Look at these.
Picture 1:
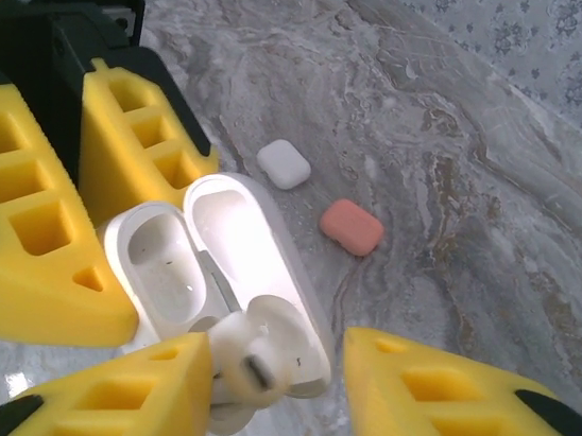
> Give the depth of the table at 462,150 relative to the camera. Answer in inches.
Approximately 19 inches.
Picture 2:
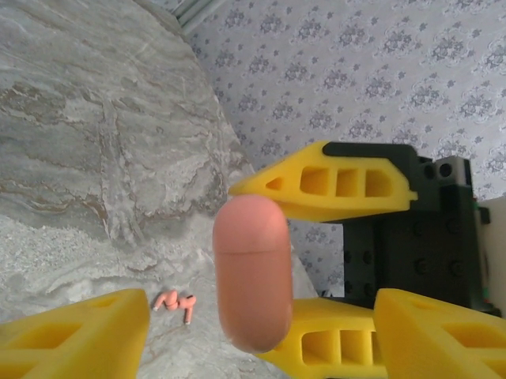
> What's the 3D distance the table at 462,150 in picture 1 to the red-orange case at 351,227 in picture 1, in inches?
Estimated: 7 inches.
